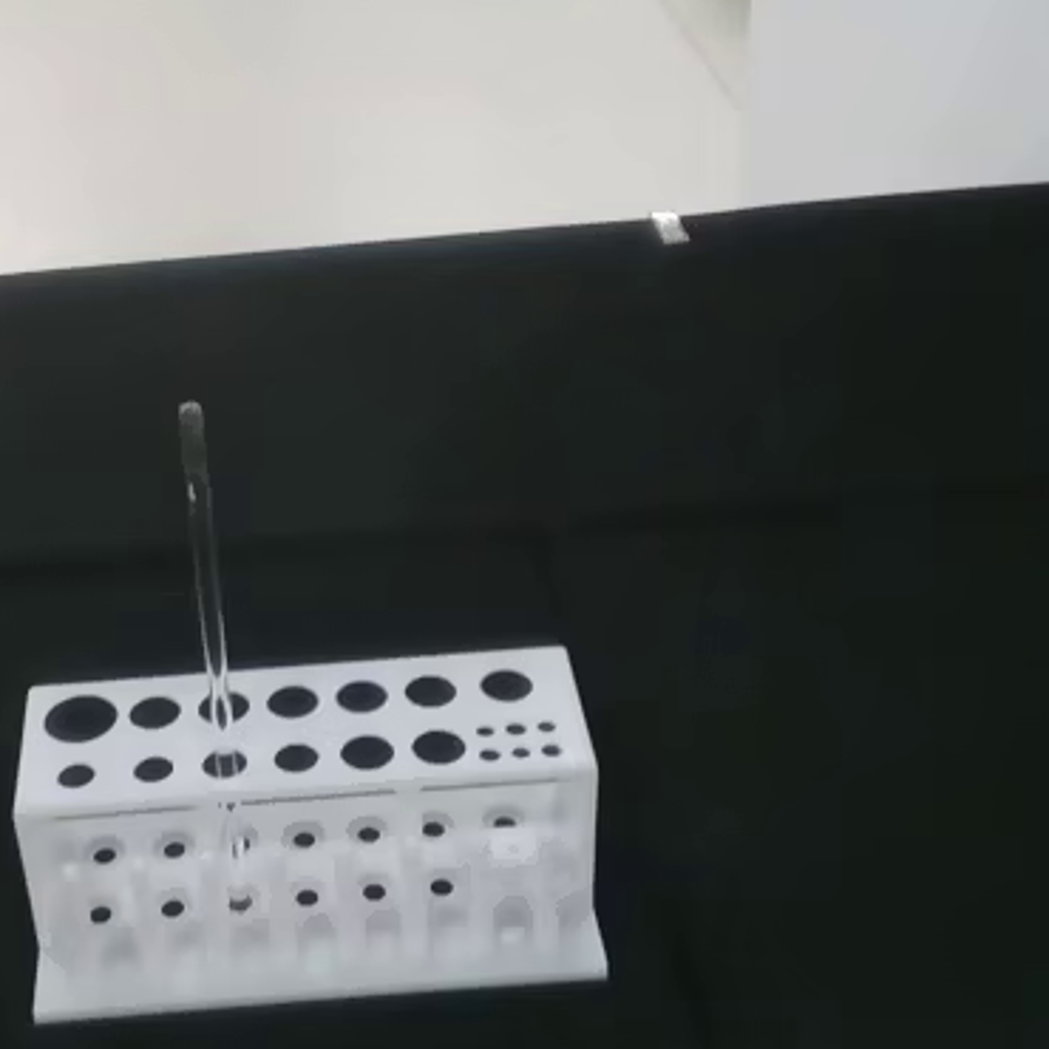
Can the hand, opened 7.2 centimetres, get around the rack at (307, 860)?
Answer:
No.
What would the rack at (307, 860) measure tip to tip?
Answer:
22.8 centimetres.
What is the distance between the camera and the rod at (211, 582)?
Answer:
66.3 centimetres.
